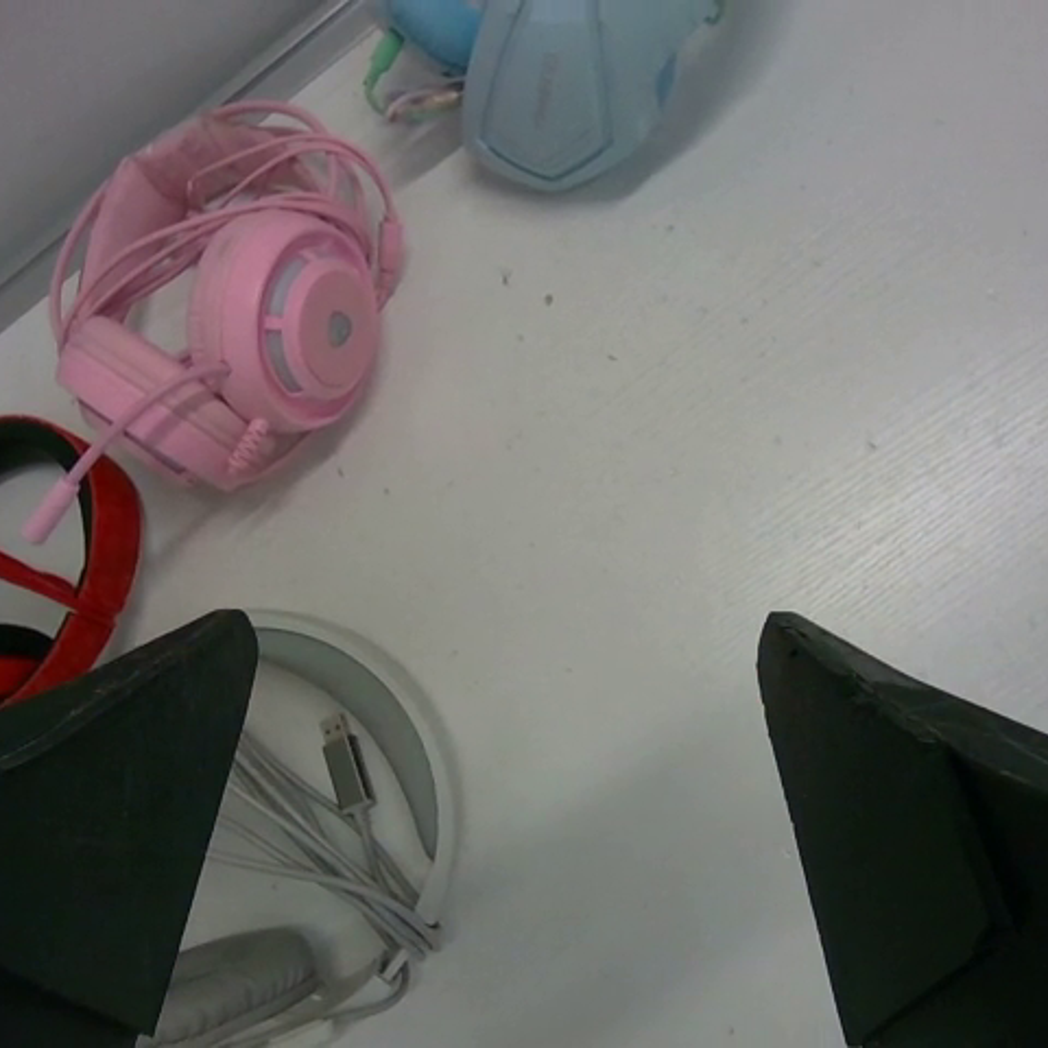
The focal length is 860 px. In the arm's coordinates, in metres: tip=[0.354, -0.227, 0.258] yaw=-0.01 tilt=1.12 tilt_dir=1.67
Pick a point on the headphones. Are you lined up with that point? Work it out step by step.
Headphones: pixel (263, 206)
Going straight down, the gripper lands at: (654, 690)
Error right in the image ≈ -0.156 m
Error up in the image ≈ 0.212 m
Image right, in the arm's axes = (cos(yaw), sin(yaw)) = (cos(-0.01), sin(-0.01)) = (1.000, -0.010)
Image up, in the arm's axes = (-sin(yaw), cos(yaw)) = (0.010, 1.000)
Move = error right × image right + error up × image up = -0.156 × (1.000, -0.010) + 0.212 × (0.010, 1.000) = (-0.154, 0.214) m
Goal = tip + move = (0.354, -0.227) + (-0.154, 0.214) = (0.200, -0.013) m
Distance to move = √((-0.154)² + 0.214²) = 0.264 m
Lined up (within 0.02 m)? 0.264 ≥ 0.02, so no
